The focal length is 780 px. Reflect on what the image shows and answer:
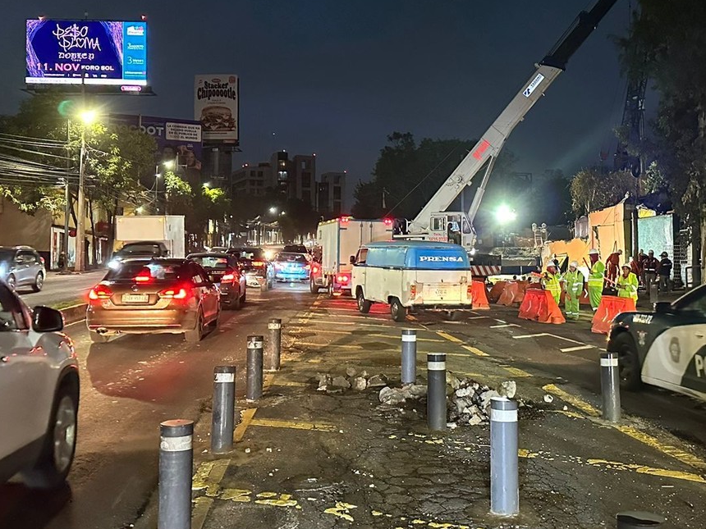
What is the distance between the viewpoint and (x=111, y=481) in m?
6.28

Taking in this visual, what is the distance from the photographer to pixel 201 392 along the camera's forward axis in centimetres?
994

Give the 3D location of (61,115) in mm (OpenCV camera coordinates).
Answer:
(-18004, -9297, 49262)

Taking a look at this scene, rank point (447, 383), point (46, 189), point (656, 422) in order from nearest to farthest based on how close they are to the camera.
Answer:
1. point (656, 422)
2. point (447, 383)
3. point (46, 189)

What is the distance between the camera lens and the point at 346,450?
7.07m

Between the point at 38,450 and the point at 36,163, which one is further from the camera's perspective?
the point at 36,163

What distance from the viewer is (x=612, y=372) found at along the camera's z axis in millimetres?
8021

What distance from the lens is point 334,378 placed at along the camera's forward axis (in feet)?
33.7

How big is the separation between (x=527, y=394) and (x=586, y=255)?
22408mm

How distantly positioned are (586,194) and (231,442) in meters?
35.2

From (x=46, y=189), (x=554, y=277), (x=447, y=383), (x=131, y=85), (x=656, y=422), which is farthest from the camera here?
(x=131, y=85)

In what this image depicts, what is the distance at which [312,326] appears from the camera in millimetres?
17843

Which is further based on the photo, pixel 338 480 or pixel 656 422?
pixel 656 422

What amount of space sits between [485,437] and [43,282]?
28.0 meters

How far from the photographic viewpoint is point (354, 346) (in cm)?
1424

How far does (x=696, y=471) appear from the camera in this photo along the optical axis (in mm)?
6332

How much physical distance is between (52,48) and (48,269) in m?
16.2

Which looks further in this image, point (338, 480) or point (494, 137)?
point (494, 137)

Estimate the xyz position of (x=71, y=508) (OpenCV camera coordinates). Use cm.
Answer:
(-196, 170, 563)

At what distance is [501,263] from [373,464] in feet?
91.0

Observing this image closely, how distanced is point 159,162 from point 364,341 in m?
66.2

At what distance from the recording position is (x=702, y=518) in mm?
5220

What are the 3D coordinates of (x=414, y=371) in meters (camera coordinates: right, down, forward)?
(0.76, 1.31, 9.55)
